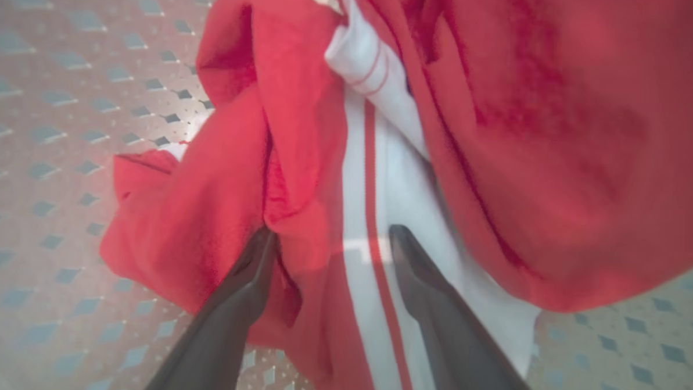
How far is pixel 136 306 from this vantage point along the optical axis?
13.3cm

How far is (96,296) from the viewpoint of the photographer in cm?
12.2

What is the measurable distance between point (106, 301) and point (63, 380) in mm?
36

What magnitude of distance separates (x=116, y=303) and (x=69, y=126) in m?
0.083

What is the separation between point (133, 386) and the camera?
10.8 cm

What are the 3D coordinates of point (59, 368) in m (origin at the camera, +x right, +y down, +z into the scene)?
(-0.112, 0.067, 0.097)

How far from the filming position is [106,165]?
136mm

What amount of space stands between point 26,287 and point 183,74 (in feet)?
0.388

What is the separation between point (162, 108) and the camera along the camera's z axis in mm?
150

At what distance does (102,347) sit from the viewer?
4.40 inches

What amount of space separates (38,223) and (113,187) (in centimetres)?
3.7

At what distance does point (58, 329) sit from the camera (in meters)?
0.104

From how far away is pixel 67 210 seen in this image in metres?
0.123

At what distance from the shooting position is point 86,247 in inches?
5.06

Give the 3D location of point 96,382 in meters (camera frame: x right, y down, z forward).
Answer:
(-0.102, 0.076, 0.102)

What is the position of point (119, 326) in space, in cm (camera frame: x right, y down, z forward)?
(-10.6, 6.1, 12.2)

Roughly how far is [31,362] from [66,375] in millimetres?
13
